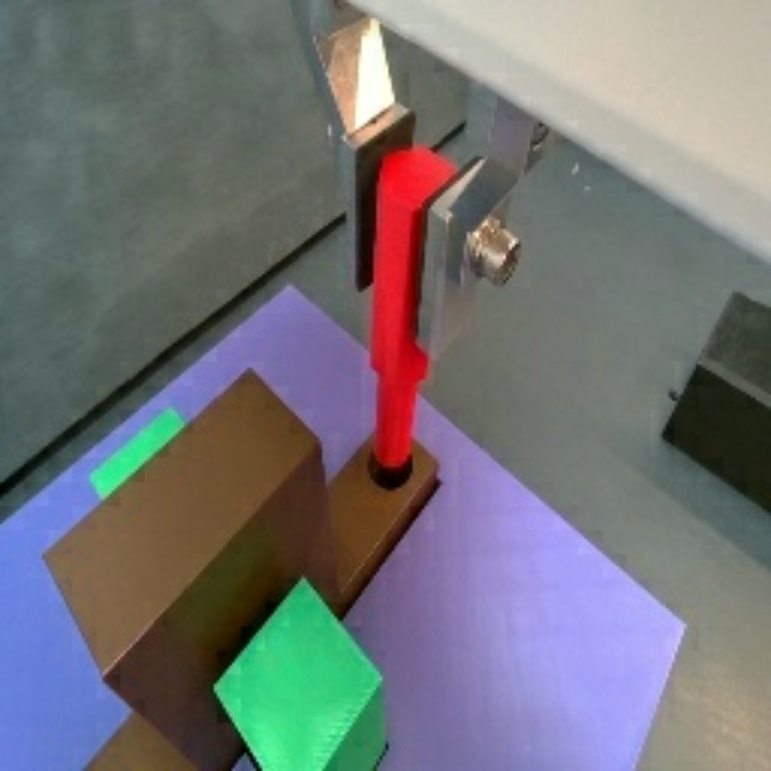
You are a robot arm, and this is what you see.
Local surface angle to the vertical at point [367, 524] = 90°
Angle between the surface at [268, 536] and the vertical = 0°
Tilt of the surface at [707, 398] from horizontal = 90°
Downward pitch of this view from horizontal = 47°
